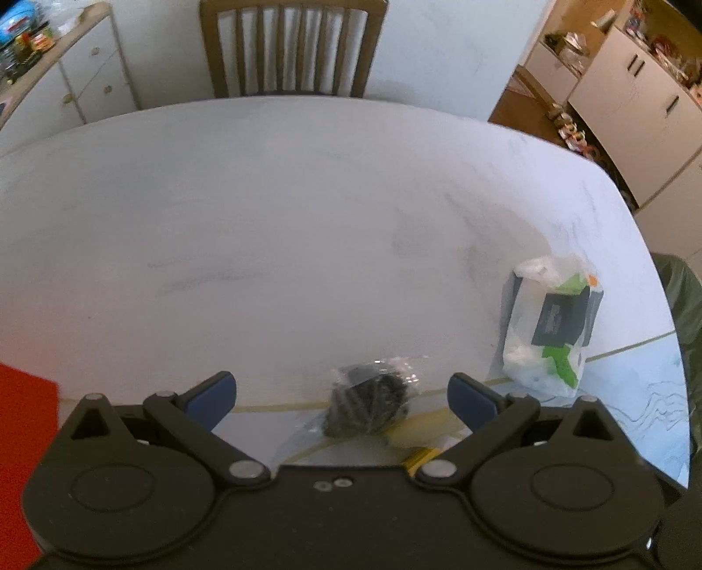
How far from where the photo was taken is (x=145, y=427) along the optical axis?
76mm

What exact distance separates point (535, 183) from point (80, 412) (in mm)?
416

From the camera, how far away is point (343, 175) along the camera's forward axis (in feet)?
0.904

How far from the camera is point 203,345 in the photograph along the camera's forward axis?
0.203 metres

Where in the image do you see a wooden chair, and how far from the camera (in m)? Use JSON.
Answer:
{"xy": [280, 48], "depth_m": 0.637}

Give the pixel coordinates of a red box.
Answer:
[23, 439]

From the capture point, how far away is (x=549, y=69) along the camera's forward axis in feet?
5.095

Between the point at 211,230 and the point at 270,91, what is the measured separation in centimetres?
74.3

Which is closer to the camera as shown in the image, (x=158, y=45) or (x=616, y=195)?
(x=616, y=195)

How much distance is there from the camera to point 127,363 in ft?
0.630

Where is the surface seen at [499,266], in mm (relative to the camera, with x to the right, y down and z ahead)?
(130, -27, 262)

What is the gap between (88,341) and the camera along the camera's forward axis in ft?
0.630

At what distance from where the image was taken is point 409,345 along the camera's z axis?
0.222 metres

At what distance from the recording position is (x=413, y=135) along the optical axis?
0.999ft

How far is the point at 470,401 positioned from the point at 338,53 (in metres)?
0.868

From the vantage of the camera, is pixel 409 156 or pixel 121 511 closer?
pixel 121 511

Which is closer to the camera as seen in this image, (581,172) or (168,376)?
(168,376)

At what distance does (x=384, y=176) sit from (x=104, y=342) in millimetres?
272

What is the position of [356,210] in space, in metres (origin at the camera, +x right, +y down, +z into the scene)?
(0.007, -0.071, 0.261)

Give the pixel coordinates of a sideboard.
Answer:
(66, 79)
